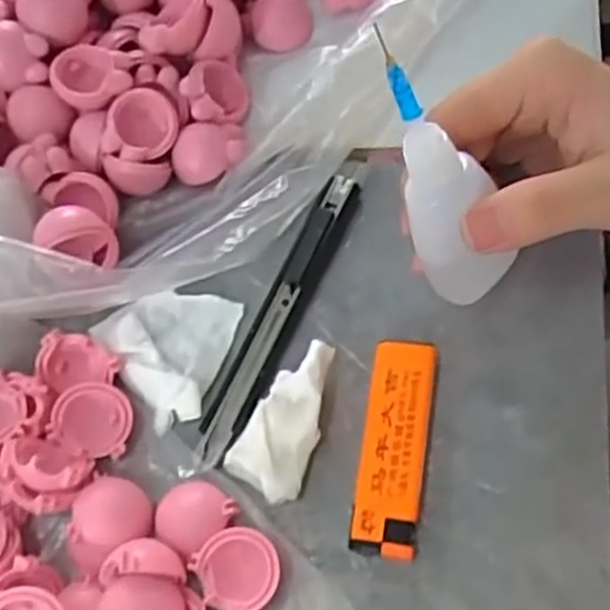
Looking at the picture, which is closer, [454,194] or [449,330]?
[454,194]

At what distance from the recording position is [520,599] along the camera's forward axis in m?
0.252

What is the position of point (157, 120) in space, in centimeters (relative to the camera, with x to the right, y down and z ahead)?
(-6.5, -8.0, 33.7)

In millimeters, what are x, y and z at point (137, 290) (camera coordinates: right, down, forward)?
(-64, -5, 292)

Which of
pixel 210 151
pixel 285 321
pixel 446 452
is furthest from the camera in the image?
pixel 210 151

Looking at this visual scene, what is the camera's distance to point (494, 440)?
0.909ft

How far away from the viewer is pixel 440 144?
0.240m

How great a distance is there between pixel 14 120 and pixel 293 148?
126 mm

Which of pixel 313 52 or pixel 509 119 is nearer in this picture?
pixel 509 119

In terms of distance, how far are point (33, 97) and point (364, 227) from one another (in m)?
0.156

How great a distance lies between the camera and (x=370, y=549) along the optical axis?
0.260 metres

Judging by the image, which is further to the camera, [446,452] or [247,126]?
[247,126]

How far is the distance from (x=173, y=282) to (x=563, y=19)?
0.861 ft

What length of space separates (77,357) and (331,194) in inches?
4.94

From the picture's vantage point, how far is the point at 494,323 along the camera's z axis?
0.296 metres

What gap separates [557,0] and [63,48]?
0.250m

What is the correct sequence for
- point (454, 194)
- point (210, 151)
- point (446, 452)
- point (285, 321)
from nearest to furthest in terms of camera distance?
point (454, 194) → point (446, 452) → point (285, 321) → point (210, 151)

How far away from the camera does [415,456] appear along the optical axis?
0.875ft

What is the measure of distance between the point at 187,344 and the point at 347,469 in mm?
84

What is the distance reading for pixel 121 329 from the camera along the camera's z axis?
1.012 feet

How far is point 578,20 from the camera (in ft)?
1.351

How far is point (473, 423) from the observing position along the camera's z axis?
11.09 inches

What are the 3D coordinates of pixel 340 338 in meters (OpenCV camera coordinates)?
(0.014, 0.014, 0.304)
